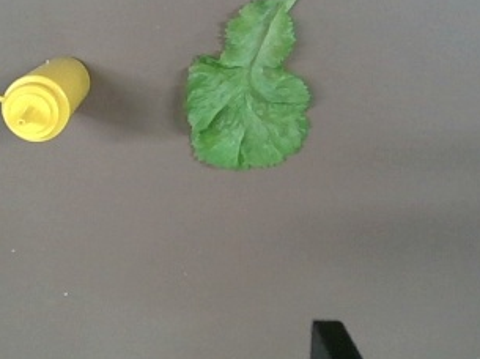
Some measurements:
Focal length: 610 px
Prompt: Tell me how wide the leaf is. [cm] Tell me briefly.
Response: Around 9.8 cm, I'd say.

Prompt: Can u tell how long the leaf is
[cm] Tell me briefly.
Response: It measures roughly 14.3 cm.

